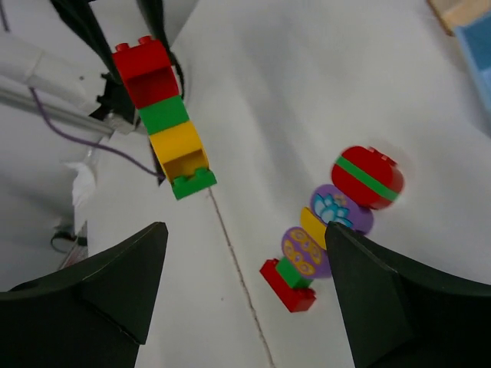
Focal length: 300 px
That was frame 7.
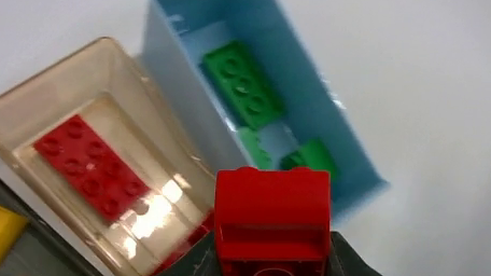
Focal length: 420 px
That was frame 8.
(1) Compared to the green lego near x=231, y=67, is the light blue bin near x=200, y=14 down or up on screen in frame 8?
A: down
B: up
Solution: B: up
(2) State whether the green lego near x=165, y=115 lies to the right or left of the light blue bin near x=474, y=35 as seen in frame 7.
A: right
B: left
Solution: B: left
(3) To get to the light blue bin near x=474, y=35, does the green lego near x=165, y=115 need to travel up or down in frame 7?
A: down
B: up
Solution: B: up
